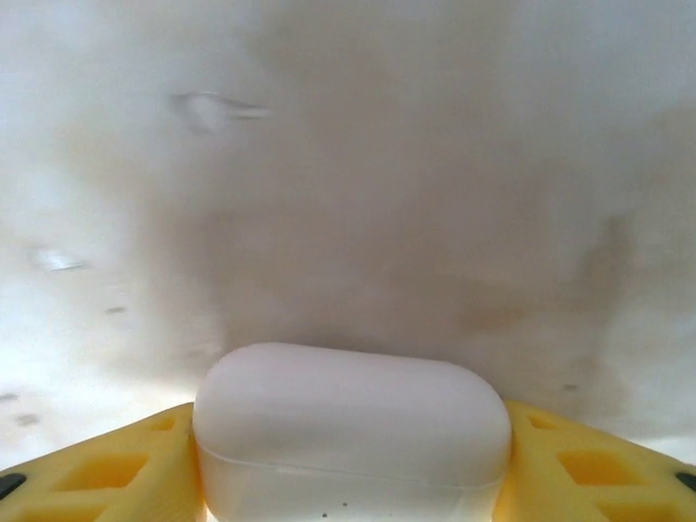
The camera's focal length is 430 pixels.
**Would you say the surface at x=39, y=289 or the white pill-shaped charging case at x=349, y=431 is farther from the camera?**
The surface at x=39, y=289 is further away.

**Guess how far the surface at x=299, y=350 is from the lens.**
8.3 cm or so.

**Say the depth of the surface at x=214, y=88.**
Maybe 7.5 cm.

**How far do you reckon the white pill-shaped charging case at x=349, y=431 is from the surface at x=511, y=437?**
They're about 2.9 cm apart.

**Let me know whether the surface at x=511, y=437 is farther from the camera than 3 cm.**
Yes.

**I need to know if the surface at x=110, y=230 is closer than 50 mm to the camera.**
No.

